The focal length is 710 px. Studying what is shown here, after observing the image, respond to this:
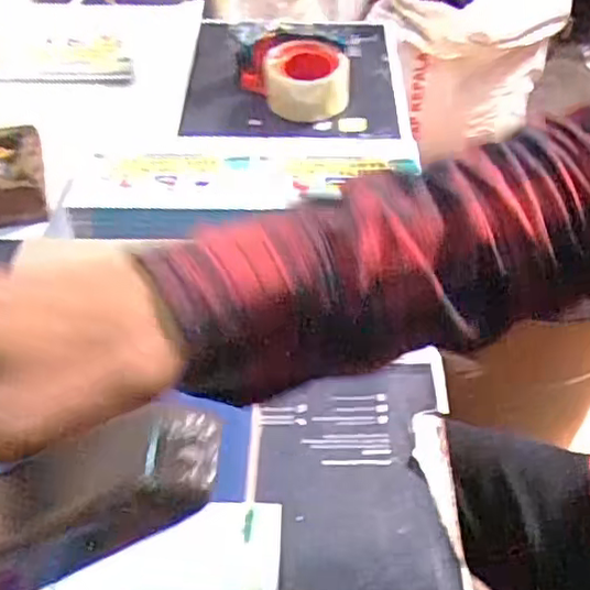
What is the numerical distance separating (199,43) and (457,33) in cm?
80.5

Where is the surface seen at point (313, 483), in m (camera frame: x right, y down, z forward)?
(0.013, 0.128, 0.474)

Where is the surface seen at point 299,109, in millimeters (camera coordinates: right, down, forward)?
(7, -204, 791)

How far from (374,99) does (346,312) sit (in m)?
0.610

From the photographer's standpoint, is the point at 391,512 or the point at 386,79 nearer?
the point at 391,512

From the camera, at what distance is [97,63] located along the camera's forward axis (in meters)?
0.846

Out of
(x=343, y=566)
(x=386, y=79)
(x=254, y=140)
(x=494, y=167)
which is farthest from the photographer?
(x=386, y=79)

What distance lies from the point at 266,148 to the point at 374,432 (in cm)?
30.7

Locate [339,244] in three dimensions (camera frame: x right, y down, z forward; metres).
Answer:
(0.016, -0.017, 0.248)

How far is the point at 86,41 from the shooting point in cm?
88.1

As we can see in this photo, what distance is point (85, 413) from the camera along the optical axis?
0.211 m

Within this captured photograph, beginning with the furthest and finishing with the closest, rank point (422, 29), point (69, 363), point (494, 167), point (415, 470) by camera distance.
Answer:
point (422, 29) → point (415, 470) → point (494, 167) → point (69, 363)

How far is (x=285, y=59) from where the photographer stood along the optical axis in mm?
763

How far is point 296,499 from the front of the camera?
46.4cm

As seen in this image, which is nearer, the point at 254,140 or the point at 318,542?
the point at 318,542

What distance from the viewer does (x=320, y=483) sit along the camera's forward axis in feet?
1.554

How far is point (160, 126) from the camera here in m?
0.812

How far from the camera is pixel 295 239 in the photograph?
24.4 centimetres

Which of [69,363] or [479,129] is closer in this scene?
[69,363]

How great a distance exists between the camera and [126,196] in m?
0.644

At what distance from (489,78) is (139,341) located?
1657 millimetres

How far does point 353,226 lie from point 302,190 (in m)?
0.393

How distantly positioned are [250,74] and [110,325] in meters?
0.642
